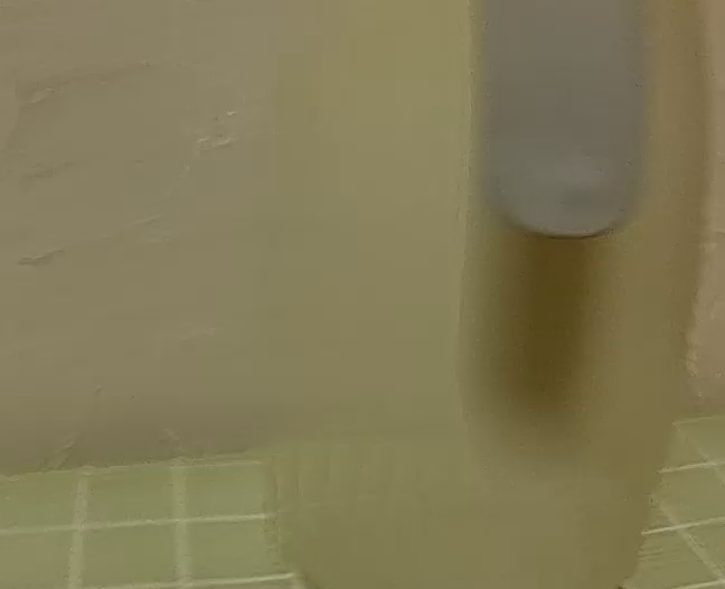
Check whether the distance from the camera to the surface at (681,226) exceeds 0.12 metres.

yes

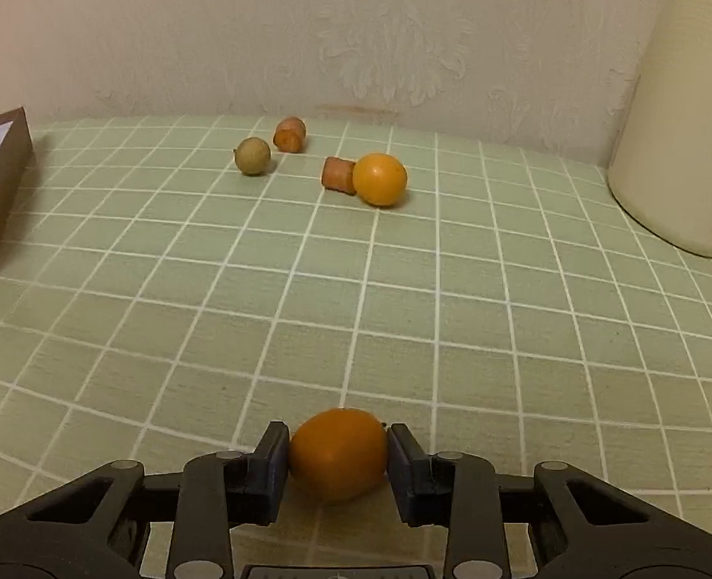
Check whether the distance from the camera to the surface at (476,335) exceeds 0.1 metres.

yes

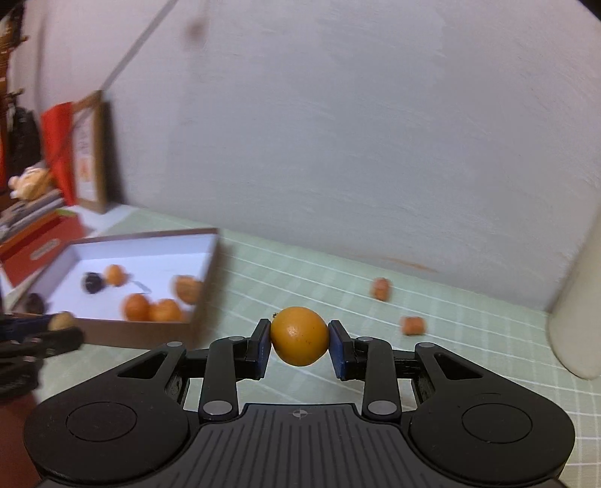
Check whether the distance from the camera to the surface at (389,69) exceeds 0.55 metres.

no

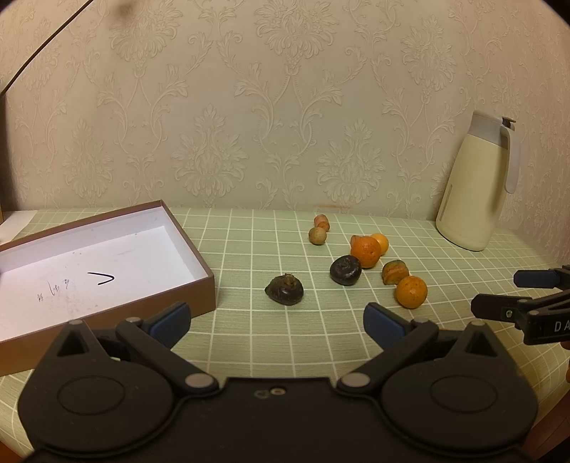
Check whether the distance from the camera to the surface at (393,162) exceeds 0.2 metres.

yes

